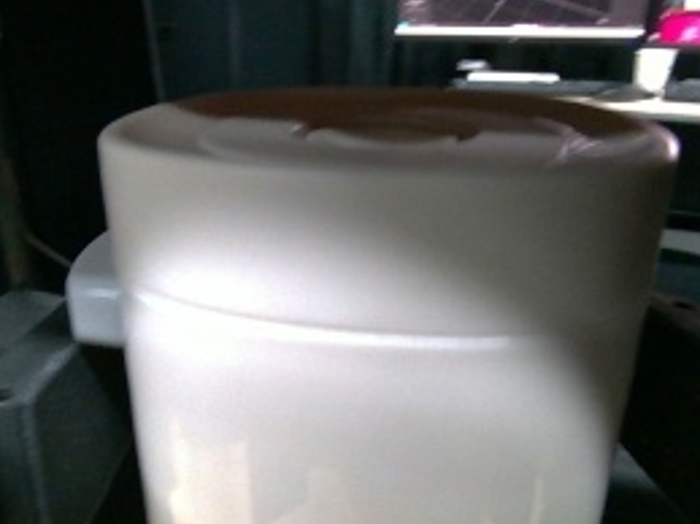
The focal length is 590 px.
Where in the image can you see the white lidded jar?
[382,338]

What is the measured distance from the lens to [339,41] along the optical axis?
169.0 centimetres

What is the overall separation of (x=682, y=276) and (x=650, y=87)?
1.687ft

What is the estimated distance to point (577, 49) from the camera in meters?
1.540

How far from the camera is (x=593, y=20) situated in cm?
151.9

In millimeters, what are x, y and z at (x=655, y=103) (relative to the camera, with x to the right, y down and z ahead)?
(646, -336, 1279)

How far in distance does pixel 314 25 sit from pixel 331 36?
0.196 feet

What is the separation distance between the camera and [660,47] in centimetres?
144.8

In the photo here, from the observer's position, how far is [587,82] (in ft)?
4.867

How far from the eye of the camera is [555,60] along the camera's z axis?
1.560 metres

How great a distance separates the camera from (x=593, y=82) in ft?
4.856

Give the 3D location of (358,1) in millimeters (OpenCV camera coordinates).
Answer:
(21, -725, 1642)

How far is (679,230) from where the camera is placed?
144.4 centimetres
